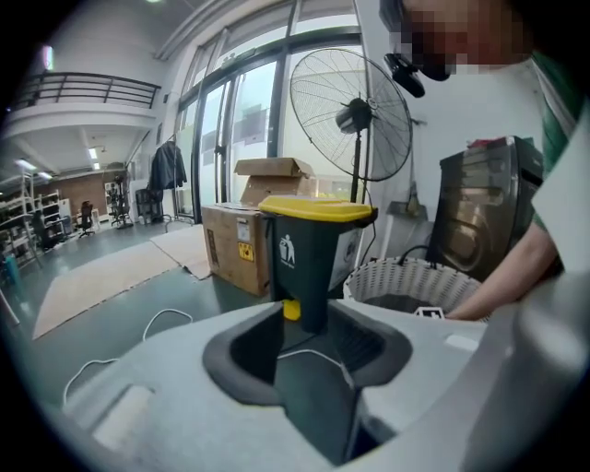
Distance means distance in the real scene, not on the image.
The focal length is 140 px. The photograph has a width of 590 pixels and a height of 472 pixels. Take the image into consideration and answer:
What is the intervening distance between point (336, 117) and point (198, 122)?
7.952 ft

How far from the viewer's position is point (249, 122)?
138.0 centimetres

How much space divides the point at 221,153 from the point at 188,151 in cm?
107.5

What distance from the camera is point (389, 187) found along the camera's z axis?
0.831 m

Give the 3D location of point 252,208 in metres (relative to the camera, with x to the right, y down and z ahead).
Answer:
(-0.256, -0.129, 0.706)

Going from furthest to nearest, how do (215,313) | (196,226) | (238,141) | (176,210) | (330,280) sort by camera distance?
(176,210) → (196,226) → (238,141) → (215,313) → (330,280)

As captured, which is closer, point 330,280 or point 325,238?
point 325,238

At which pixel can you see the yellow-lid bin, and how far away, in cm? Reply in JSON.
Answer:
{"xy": [309, 258], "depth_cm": 41.6}

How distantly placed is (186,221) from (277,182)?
2256mm

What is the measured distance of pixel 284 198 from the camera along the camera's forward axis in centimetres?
43.9

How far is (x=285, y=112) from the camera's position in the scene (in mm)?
1189

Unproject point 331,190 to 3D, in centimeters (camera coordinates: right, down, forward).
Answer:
(27.8, -38.8, 121.7)

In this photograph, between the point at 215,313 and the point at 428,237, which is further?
the point at 428,237

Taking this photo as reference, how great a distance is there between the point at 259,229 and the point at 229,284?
459mm

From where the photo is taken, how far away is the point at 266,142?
1.360 meters

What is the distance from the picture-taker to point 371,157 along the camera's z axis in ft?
2.748

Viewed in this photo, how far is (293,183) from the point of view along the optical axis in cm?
90.8

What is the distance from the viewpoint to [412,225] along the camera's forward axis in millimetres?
665
